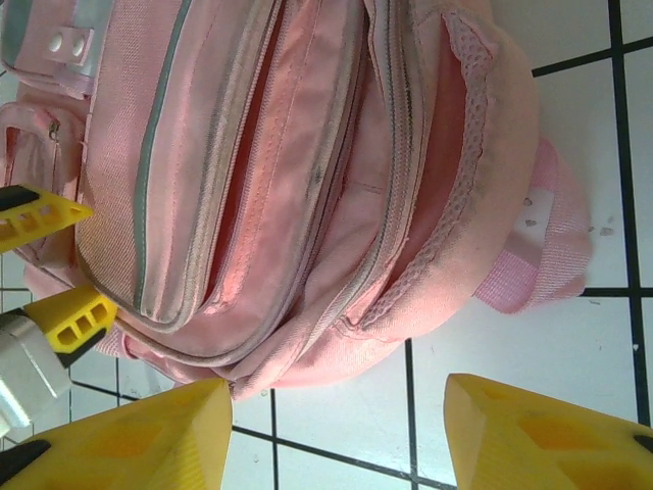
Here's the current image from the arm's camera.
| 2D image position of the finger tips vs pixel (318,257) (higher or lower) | Lower |
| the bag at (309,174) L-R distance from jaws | Left: 1.0 centimetres |
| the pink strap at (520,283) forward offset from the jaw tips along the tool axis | 8.8 centimetres |
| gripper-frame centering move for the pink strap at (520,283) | Right: 8.6 centimetres, down: 2.2 centimetres |
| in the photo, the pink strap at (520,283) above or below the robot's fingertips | Above |
